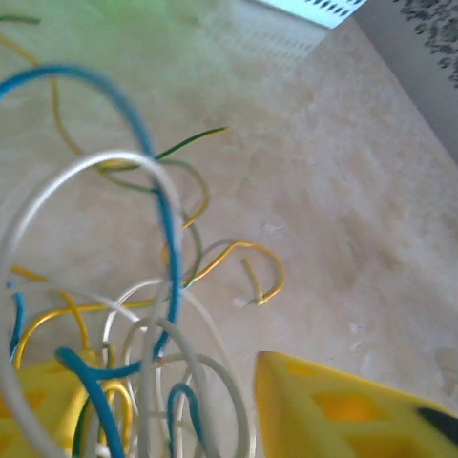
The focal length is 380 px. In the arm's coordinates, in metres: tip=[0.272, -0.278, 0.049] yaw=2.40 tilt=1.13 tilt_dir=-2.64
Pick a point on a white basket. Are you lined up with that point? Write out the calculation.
White basket: pixel (326, 18)
Going straight down, the gripper lands at: (132, 383)
Error right in the image ≈ 0.190 m
Error up in the image ≈ 0.379 m
Image right, in the arm's axes = (cos(yaw), sin(yaw)) = (cos(2.40), sin(2.40)) = (-0.737, 0.675)
Image up, in the arm's axes = (-sin(yaw), cos(yaw)) = (-0.675, -0.737)
Move = error right × image right + error up × image up = 0.190 × (-0.737, 0.675) + 0.379 × (-0.675, -0.737) = (-0.396, -0.151) m
New position = tip + move = (0.272, -0.278) + (-0.396, -0.151) = (-0.124, -0.429) m
Length of the move = √((-0.396)² + (-0.151)²) = 0.424 m
Lined up (within 0.02 m)? 0.424 ≥ 0.02, so no
